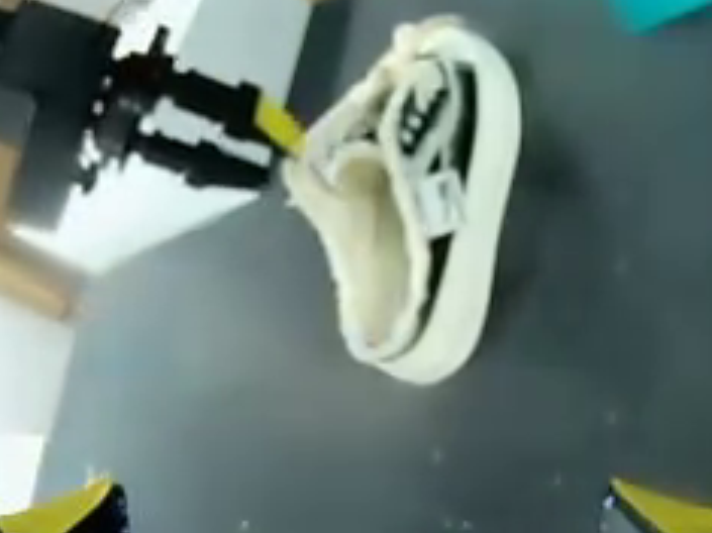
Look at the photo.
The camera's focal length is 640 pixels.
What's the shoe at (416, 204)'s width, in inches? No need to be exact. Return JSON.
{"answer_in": 6}
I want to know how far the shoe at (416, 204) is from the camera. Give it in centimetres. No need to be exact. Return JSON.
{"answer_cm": 35}
